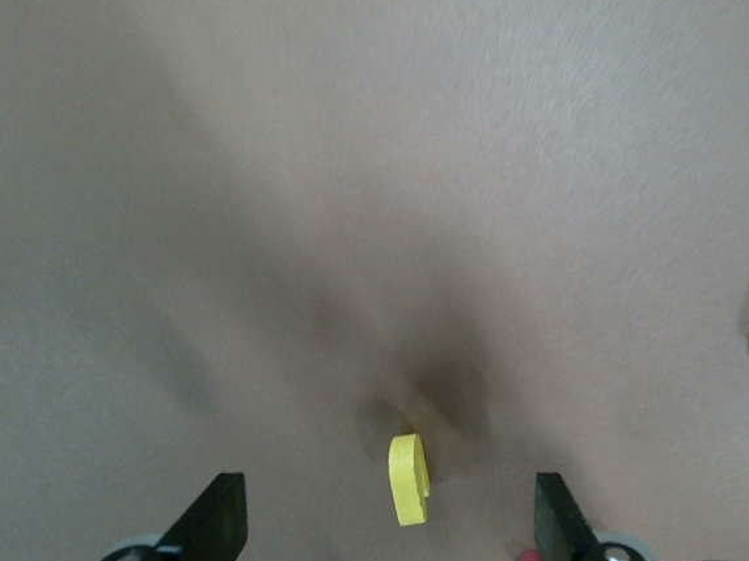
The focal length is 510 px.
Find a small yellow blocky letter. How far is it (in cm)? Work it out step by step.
Pixel: (409, 470)
Opposite edges: (402, 435), (416, 523)
Apparent span = sqrt((416 - 402)^2 + (523 - 435)^2) = 89 px
Actual span ≈ 2.6 cm
Depth = focal length * actual span / apparent span = 510 * 2.6 / 89 = 14.9 cm
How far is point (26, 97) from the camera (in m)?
0.16
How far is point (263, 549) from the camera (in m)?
0.18
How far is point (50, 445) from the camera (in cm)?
18.3
